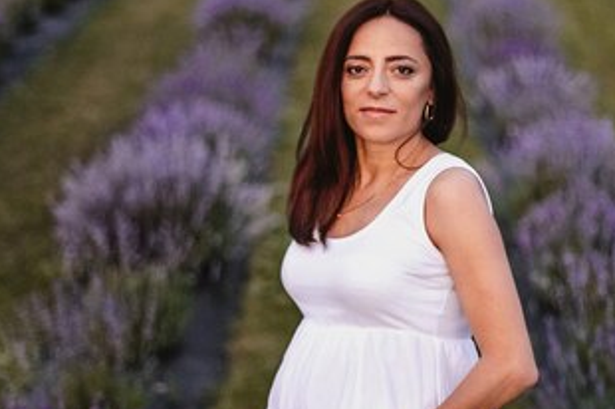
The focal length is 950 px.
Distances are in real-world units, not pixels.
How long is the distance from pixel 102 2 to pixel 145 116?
4.44 m

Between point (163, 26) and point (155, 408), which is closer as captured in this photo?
point (155, 408)

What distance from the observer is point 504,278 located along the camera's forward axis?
157cm

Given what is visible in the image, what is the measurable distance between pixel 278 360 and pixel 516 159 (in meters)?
1.85

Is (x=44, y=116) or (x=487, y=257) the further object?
(x=44, y=116)

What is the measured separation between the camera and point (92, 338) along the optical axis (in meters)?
3.91

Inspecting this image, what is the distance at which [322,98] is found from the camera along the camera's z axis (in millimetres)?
1850

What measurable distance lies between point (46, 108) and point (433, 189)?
595 centimetres

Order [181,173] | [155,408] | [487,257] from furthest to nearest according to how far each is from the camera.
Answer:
[181,173] → [155,408] → [487,257]

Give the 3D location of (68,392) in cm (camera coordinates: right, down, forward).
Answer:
(-87, 68, 355)

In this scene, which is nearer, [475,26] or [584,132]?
[584,132]

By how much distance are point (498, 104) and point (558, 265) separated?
2203 mm

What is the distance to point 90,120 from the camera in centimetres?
686

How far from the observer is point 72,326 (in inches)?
157

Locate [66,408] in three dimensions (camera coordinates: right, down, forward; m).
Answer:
(-0.87, 0.74, 3.54)

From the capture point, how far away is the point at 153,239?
180 inches

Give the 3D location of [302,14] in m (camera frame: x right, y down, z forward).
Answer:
(-0.04, -1.83, 9.26)

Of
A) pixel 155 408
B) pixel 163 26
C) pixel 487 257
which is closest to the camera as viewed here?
pixel 487 257

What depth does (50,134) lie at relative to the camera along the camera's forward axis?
6666 millimetres

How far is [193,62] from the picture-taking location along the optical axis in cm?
670

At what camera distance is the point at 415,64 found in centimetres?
174

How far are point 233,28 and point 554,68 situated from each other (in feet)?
8.93

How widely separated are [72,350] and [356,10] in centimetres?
232
